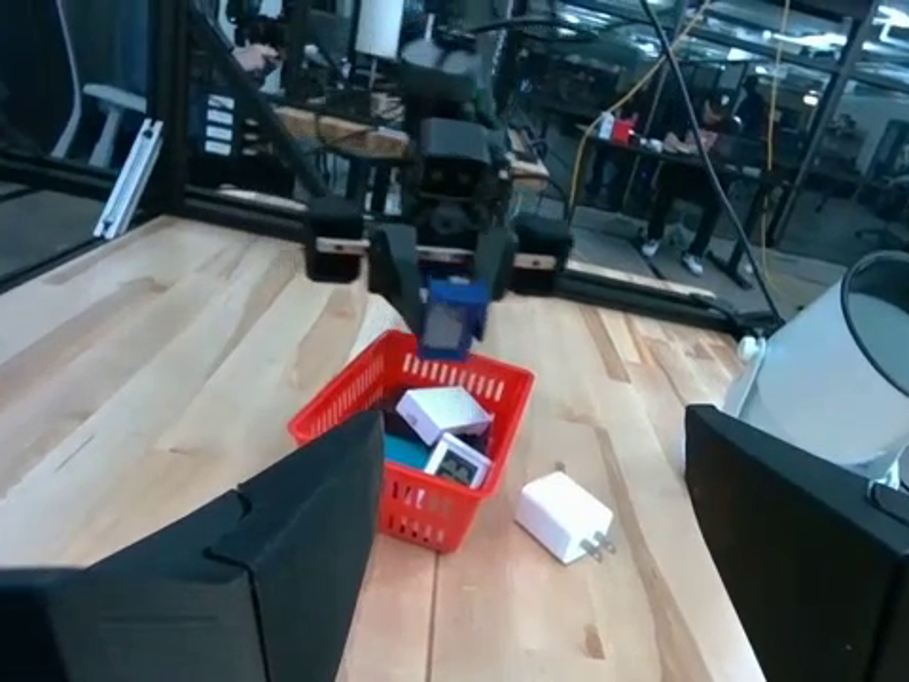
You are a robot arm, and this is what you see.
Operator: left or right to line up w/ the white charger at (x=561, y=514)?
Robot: right
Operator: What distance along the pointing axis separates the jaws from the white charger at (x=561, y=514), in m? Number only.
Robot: 0.200
